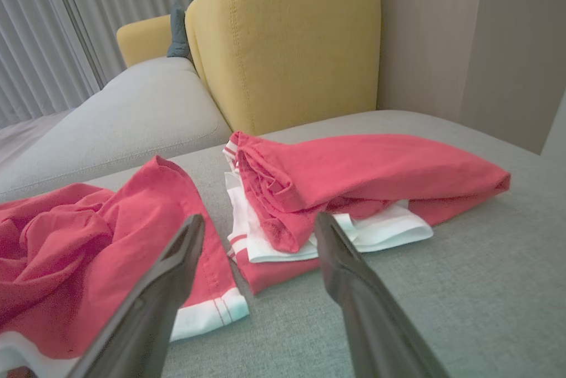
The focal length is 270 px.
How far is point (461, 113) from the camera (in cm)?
44.1
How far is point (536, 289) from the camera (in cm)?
15.8
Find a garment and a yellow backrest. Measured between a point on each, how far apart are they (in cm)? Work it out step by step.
Garment: at (342, 174), depth: about 20.0 cm
Yellow backrest: at (283, 32), depth: about 47.3 cm
Gap in the image plane: about 27.3 cm
Depth gap = 47.3 - 20.0 = 27.3 cm
Distance = sqrt(gap in the image plane^2 + depth gap^2) = sqrt(27.3^2 + 27.3^2) = 38.6 cm
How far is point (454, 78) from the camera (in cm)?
43.1
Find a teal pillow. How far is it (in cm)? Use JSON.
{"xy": [180, 50], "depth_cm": 212.3}
